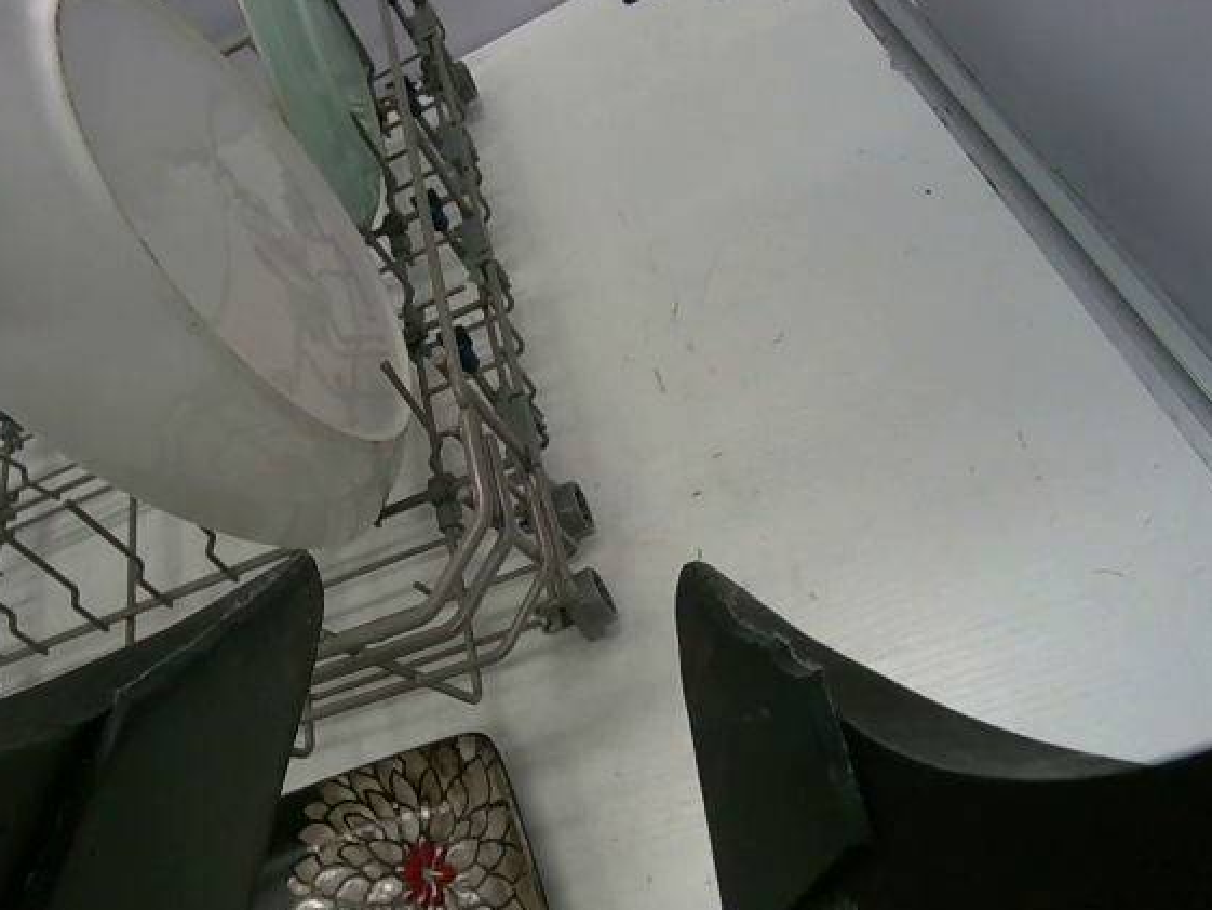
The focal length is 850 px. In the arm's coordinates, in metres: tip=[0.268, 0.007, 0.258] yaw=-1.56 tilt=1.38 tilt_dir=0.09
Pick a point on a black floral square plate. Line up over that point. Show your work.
Black floral square plate: at (398, 887)
Where the gripper would land: (740, 778)
Gap right in the image ≈ -0.154 m
Gap up in the image ≈ -0.040 m
Image right, in the arm's axes = (cos(yaw), sin(yaw)) = (cos(-1.56), sin(-1.56)) = (0.011, -1.000)
Image up, in the arm's axes = (-sin(yaw), cos(yaw)) = (1.000, 0.011)
Move = gap right × image right + gap up × image up = -0.154 × (0.011, -1.000) + (-0.040) × (1.000, 0.011) = (-0.042, 0.154) m
New position = tip + move = (0.268, 0.007) + (-0.042, 0.154) = (0.226, 0.161) m
Length of the move = √((-0.042)² + 0.154²) = 0.160 m
Lined up before moving (within 0.02 m)? 0.160 ≥ 0.02, so no
